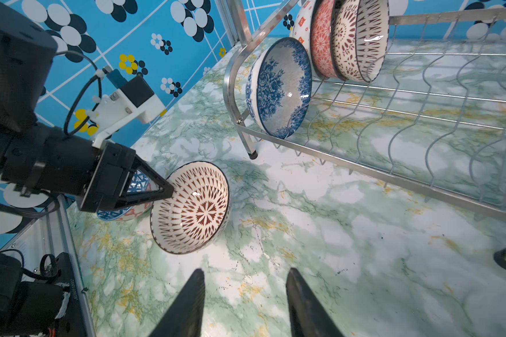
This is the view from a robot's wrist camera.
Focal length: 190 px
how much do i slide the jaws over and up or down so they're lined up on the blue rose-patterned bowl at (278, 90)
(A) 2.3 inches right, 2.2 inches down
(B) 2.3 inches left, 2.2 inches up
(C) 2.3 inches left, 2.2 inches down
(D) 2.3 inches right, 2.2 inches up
D
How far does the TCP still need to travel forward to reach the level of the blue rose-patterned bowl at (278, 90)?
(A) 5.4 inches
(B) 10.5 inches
B
